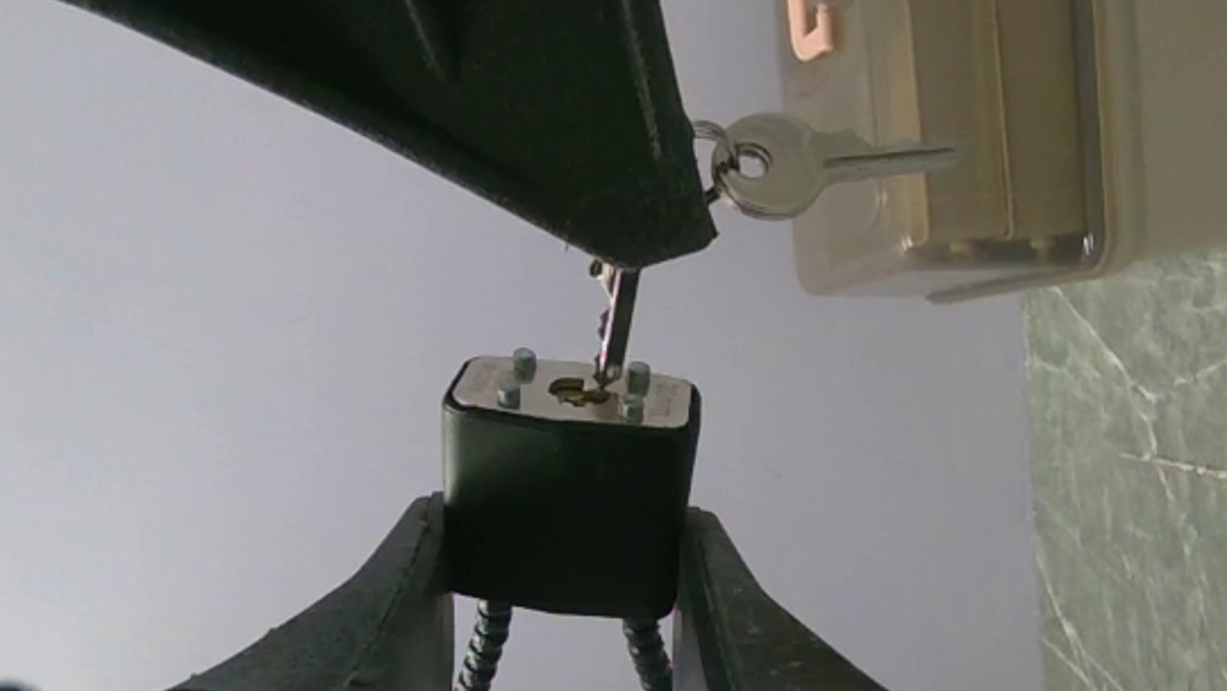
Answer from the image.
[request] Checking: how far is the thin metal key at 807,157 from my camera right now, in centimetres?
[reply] The thin metal key at 807,157 sits 12.8 centimetres from the camera.
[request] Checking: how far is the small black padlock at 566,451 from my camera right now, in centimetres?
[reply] The small black padlock at 566,451 sits 12.5 centimetres from the camera.
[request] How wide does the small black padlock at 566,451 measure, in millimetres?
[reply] The real-world width of the small black padlock at 566,451 is close to 31 millimetres.
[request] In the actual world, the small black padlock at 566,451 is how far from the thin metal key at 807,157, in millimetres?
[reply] The distance of the small black padlock at 566,451 from the thin metal key at 807,157 is about 50 millimetres.
